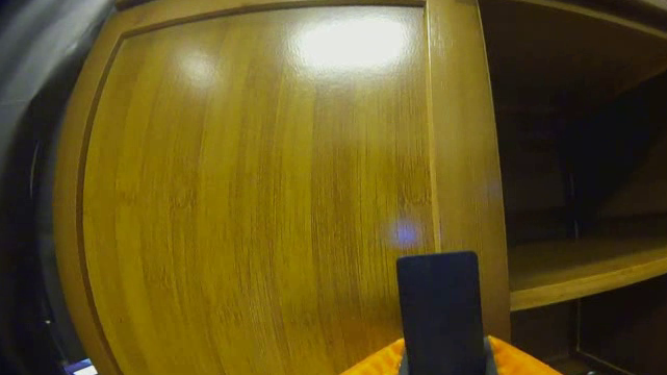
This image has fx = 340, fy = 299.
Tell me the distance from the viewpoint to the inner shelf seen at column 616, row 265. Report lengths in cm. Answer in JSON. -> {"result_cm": 15.4}
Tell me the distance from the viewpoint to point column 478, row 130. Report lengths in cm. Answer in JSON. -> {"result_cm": 13.7}
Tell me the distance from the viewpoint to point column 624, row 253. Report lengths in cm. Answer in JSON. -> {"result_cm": 18.4}
